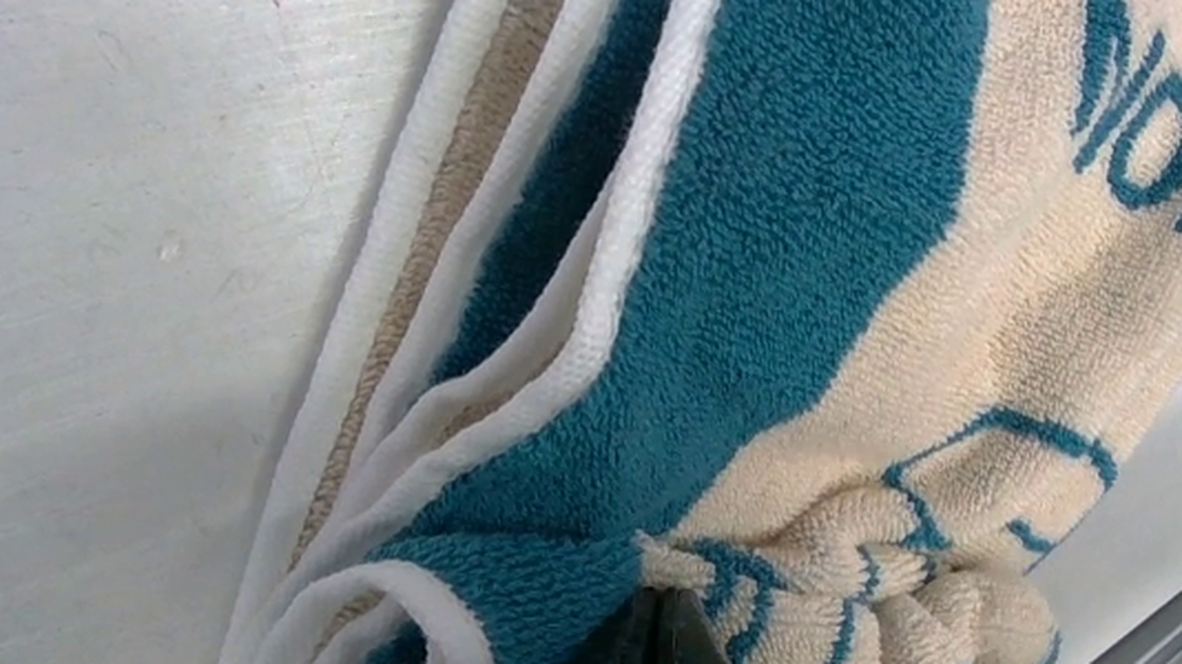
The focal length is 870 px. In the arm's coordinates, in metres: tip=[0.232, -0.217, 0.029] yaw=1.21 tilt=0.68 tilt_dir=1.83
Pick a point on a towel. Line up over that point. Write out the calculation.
Towel: at (944, 184)
Spot straight below the gripper: (611, 550)
Gap right in the picture ≈ 0.038 m
Gap up in the picture ≈ 0.068 m
Picture right, in the arm's axes = (cos(yaw), sin(yaw)) = (cos(1.21), sin(1.21)) = (0.353, 0.936)
Picture up, in the arm's axes = (-sin(yaw), cos(yaw)) = (-0.936, 0.353)
Move = gap right × picture right + gap up × picture up = 0.038 × (0.353, 0.936) + 0.068 × (-0.936, 0.353) = (-0.050, 0.060) m
Goal = tip + move = (0.232, -0.217) + (-0.050, 0.060) = (0.182, -0.157) m
Distance to move = √((-0.050)² + 0.060²) = 0.078 m
Lined up before moving (within 0.02 m)? 0.078 ≥ 0.02, so no
